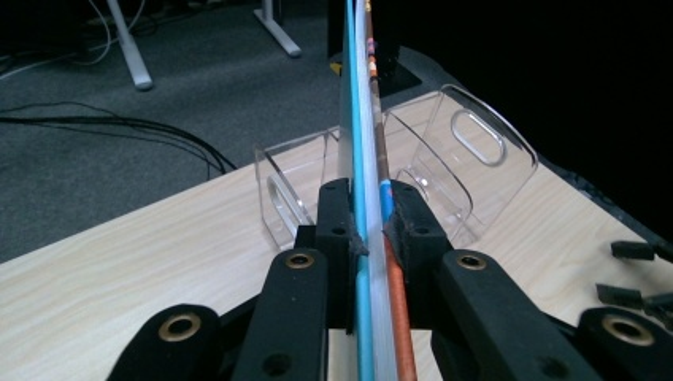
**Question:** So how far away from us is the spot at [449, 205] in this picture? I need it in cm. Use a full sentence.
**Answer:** The range from the camera to the spot at [449, 205] is 35.6 cm.

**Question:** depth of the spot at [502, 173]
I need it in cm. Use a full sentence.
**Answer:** The z-distance from the camera to the spot at [502, 173] is 38.3 cm.

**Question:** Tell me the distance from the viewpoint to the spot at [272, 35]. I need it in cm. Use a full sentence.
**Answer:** Looking through the camera, the spot at [272, 35] is about 200.9 cm away.

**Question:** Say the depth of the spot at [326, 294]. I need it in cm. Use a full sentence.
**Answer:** In camera coordinates, the spot at [326, 294] has a depth of 6.5 cm.

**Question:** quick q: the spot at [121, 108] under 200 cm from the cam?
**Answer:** yes

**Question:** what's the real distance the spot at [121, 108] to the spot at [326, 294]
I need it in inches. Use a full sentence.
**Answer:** Measured in 3D, the distance from the spot at [121, 108] to the spot at [326, 294] is 67.7 in.

